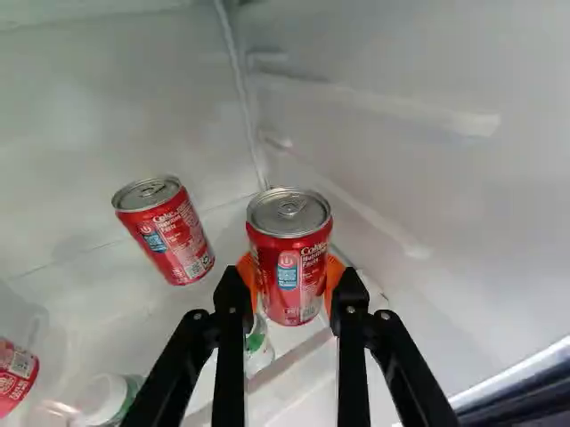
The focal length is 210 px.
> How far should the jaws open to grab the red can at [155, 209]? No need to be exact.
approx. 54 mm
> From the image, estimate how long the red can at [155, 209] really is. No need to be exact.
approx. 110 mm
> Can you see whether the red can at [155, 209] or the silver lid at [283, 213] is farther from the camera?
the red can
